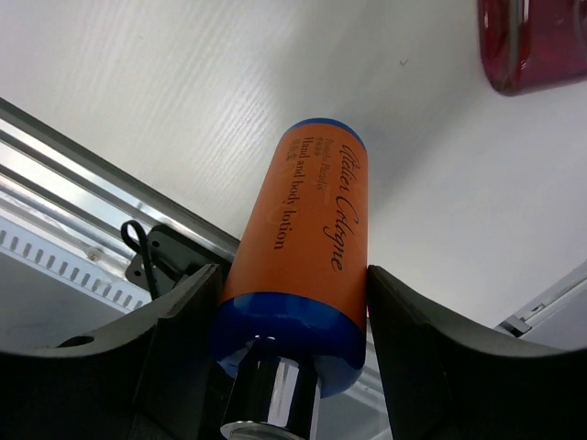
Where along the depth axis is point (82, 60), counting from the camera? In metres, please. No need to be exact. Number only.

0.25

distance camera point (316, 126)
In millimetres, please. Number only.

188

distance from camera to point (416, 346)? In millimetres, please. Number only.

86

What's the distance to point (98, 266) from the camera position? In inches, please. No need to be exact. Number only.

13

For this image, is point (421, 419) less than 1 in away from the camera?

no

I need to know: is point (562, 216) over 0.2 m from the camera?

yes

